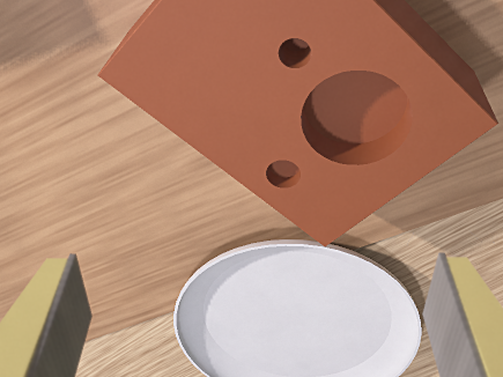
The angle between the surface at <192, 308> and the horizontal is 22°.
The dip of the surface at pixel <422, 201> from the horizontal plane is 0°.
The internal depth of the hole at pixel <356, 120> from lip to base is 0.019 m.
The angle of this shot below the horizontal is 51°.
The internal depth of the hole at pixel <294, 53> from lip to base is 0.019 m.
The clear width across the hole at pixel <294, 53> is 0.014 m.
